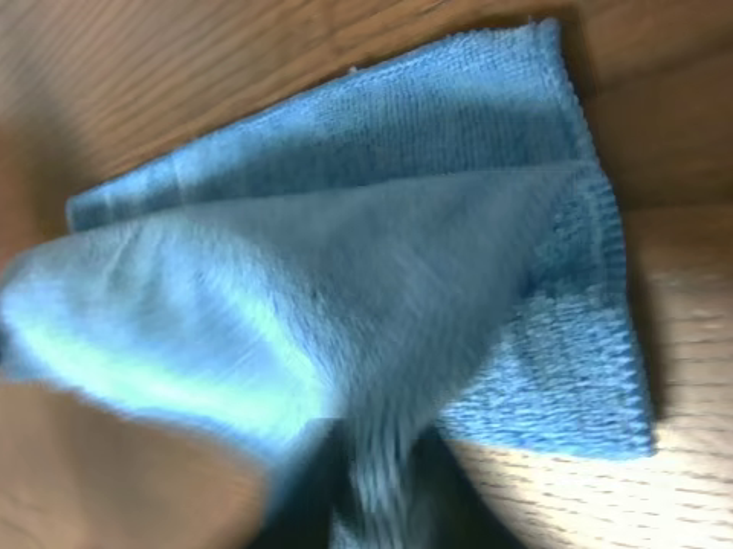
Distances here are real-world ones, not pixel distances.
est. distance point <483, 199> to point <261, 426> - 9 cm
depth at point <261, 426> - 15 cm
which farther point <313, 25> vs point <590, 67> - point <313, 25>
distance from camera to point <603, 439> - 12 cm
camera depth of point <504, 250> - 11 cm
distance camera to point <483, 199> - 12 cm
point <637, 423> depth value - 12 cm
